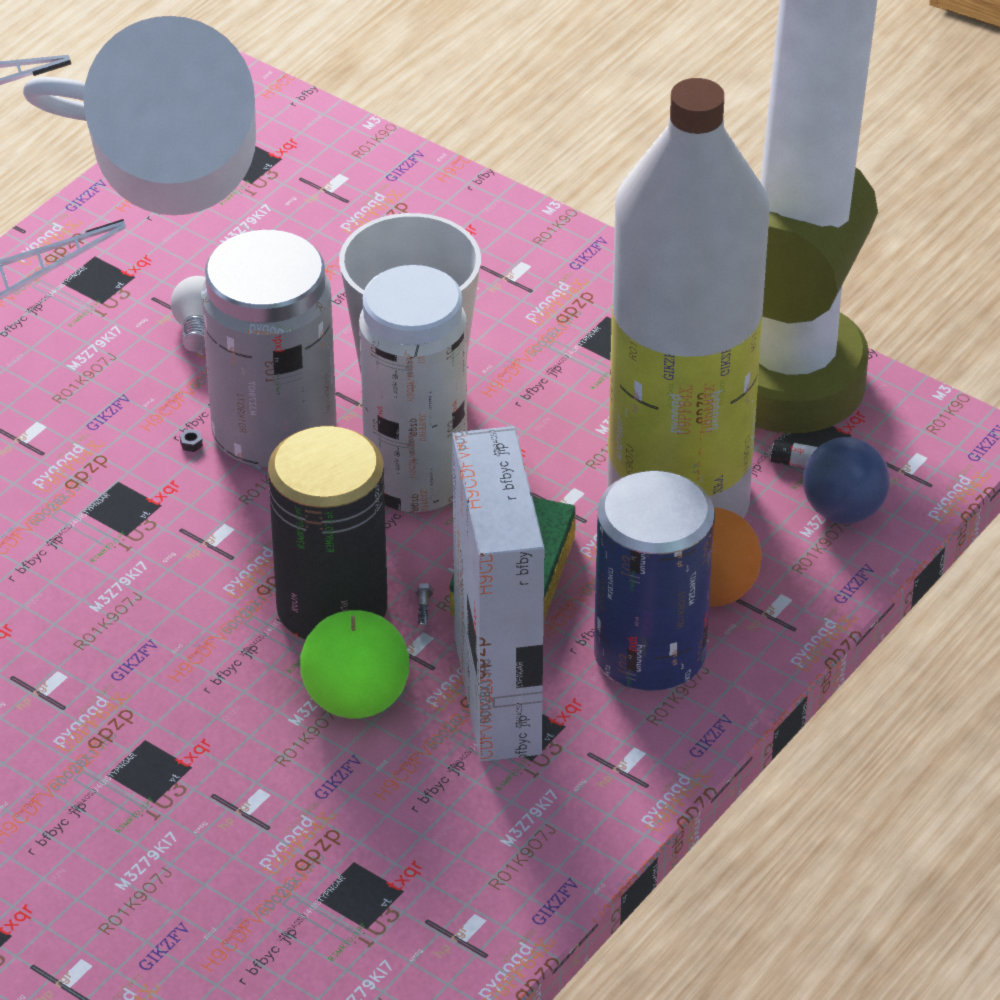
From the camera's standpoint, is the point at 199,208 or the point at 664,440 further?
the point at 664,440

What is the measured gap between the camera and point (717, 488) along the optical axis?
2.17 m

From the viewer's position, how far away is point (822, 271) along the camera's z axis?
85.66 inches

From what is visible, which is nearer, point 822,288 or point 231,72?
point 231,72

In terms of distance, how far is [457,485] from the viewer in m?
2.03

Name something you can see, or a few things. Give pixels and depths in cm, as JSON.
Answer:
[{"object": "jar", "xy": [267, 342], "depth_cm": 217.0}, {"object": "box", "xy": [498, 592], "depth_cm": 198.1}]

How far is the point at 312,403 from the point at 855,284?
5.046 feet

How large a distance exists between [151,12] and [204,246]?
165.0 centimetres

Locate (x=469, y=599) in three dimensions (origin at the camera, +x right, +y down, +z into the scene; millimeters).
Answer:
(-17, 56, 2036)

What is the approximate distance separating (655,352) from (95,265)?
46.4 centimetres

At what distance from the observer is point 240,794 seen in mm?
2059

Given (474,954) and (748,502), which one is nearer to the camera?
(474,954)

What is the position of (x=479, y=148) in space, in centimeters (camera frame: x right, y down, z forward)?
(-2.2, -37.0, 382.9)

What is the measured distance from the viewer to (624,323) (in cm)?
210.3

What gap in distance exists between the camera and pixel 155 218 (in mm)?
2422

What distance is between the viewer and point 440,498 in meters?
2.21

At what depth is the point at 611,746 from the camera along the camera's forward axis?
6.842ft

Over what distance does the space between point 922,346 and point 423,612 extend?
154.3 centimetres
